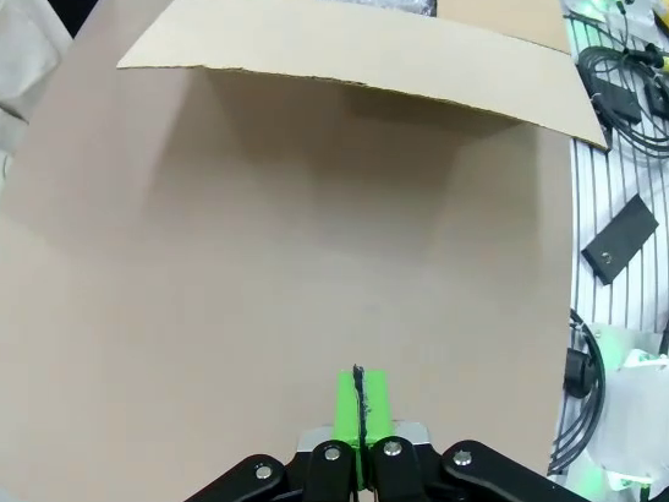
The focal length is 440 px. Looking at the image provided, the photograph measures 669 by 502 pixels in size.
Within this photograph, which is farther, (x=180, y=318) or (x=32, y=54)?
(x=32, y=54)

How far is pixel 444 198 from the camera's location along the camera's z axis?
15.41 inches

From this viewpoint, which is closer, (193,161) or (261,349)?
(261,349)

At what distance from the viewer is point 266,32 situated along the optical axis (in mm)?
295

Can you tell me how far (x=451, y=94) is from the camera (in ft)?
0.861

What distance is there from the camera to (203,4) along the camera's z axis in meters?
0.321

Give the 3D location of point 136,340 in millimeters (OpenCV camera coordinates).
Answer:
(-169, 75, 345)

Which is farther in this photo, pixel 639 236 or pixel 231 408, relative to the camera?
pixel 639 236

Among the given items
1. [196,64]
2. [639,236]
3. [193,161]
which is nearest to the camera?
[196,64]

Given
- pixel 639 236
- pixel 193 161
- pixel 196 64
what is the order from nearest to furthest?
pixel 196 64 → pixel 193 161 → pixel 639 236

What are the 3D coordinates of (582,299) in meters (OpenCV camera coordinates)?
(0.327, 0.058, 0.515)

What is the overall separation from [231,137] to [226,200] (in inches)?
2.58

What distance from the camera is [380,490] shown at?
0.287ft

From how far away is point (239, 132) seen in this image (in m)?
0.406

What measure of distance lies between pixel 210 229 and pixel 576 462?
0.501 metres

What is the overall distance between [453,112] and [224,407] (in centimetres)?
34.9

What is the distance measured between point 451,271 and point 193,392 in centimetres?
24.1

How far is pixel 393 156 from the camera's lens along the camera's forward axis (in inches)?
15.83

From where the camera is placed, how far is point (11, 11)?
0.359m

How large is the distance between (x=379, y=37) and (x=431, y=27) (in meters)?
0.053

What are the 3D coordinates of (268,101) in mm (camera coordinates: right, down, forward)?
(-65, -149, 417)

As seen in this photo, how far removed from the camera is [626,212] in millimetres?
541

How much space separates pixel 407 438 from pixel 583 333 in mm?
472
